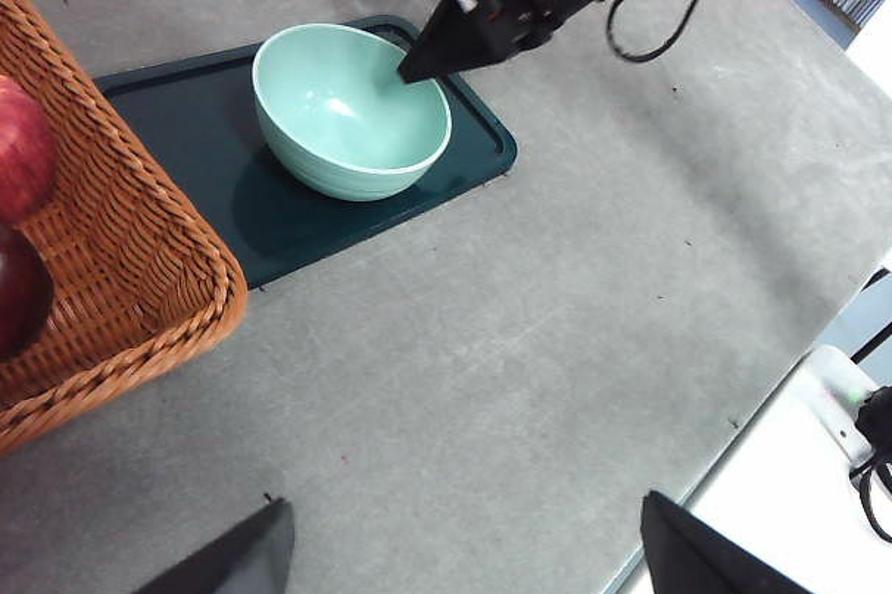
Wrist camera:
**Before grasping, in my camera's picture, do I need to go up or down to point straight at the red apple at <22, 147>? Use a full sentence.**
For pointing at the red apple at <22, 147>, the required shift in the wrist image is up.

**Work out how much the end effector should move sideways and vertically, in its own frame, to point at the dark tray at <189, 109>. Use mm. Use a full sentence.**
In the gripper's own frame, pointing the fingers straight at the dark tray at <189, 109> calls for a shift of 179mm to the left and 67mm up.

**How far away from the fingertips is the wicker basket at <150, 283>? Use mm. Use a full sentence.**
Measured from the fingertips, the wicker basket is 274mm away.

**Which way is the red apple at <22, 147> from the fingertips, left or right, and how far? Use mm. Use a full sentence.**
Measured left/right from the fingertips, the red apple at <22, 147> sits 200mm to the left.

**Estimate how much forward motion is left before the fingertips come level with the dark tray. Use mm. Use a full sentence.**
The approach-axis offset between the TCP and the dark tray is 348mm.

